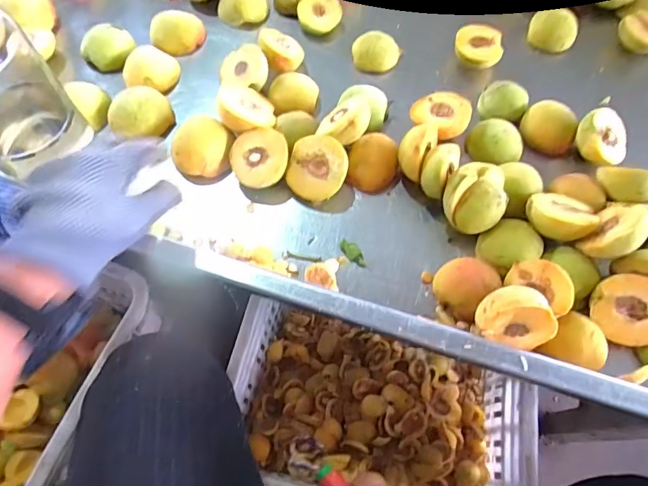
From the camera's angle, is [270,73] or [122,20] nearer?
[270,73]

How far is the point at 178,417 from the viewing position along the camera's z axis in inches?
16.01

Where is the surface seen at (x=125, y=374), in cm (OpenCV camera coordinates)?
(-17.9, 11.9, 41.7)

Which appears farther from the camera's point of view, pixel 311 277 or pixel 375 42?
pixel 375 42

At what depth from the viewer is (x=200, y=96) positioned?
1.882 feet

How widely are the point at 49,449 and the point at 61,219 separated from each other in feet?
1.099

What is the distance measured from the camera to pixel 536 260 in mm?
406

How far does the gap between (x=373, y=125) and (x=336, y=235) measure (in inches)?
5.39

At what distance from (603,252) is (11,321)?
44.9cm

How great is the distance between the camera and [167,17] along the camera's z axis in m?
0.548

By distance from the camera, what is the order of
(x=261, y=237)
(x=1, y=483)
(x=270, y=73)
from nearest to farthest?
(x=261, y=237) → (x=270, y=73) → (x=1, y=483)

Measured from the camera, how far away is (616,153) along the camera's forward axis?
0.478 metres

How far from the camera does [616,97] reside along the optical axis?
21.39 inches

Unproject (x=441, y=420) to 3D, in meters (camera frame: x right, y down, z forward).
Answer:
(0.145, 0.220, 0.574)

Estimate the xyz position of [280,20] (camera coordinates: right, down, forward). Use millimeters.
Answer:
(-56, -288, 598)

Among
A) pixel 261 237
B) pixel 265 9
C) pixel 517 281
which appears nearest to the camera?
pixel 517 281

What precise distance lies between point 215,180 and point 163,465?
0.271m

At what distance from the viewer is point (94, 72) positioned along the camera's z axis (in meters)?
0.548

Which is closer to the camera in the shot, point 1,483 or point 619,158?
point 619,158

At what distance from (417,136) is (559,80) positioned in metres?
0.235

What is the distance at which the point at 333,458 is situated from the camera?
21.45 inches

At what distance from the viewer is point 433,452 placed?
1.810 feet

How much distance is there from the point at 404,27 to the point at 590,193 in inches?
11.98
